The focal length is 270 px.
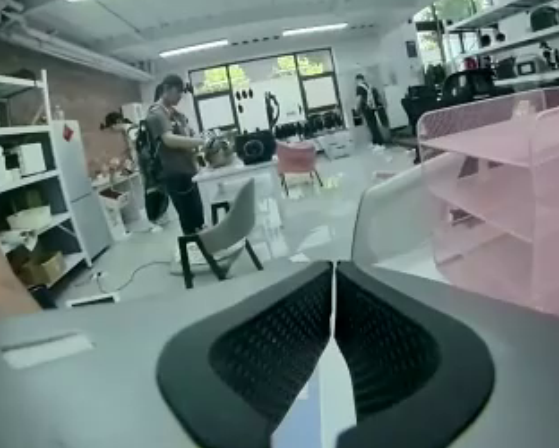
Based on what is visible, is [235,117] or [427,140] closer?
[427,140]

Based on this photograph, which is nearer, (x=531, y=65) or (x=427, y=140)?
(x=427, y=140)

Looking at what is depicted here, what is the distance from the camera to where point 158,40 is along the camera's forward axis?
3.567 m

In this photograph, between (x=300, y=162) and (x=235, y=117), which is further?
(x=235, y=117)

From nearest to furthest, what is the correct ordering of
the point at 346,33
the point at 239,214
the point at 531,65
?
the point at 239,214
the point at 531,65
the point at 346,33

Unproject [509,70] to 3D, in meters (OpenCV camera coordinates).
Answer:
(2.514, -1.523, 1.950)

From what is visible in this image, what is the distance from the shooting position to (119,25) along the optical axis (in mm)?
3097

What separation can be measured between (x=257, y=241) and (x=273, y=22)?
342.1cm

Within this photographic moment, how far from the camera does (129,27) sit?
127.82 inches

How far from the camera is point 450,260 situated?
408mm

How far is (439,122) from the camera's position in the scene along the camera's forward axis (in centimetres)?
36.0

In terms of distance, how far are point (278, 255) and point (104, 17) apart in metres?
3.717

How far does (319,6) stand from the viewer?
10.819 ft

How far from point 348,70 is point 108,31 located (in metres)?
4.028

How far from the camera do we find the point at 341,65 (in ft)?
13.410

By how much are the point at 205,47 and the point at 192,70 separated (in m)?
0.567

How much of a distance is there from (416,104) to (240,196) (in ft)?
8.505

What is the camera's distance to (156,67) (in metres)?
4.476

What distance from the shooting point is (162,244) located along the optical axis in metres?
3.080

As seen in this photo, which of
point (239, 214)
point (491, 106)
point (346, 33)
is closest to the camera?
point (491, 106)

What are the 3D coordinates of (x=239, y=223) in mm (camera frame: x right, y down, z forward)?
(-196, -2, 1376)

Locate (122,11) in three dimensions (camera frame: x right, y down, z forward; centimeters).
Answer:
(-224.5, -253.8, 270.1)

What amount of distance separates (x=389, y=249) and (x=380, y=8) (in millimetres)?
4458
